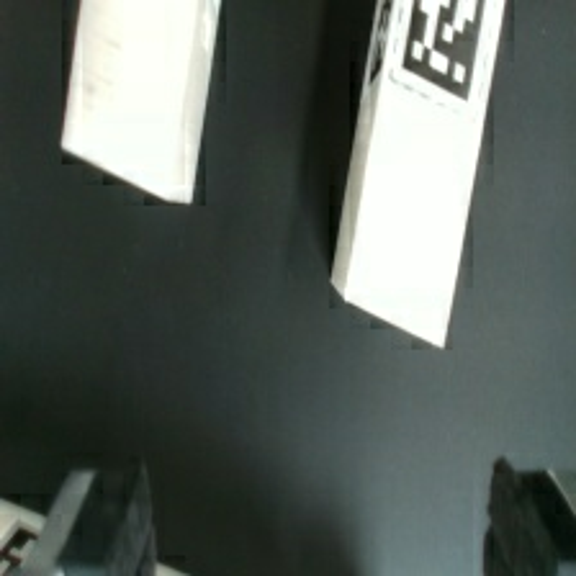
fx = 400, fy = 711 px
In camera coordinates, point column 81, row 407 has a depth of 152 millimeters.
As far as I can tell, point column 294, row 317 is 151 millimeters from the camera.
Straight-line distance, point column 81, row 407 to point column 266, row 392: 69 millimeters.
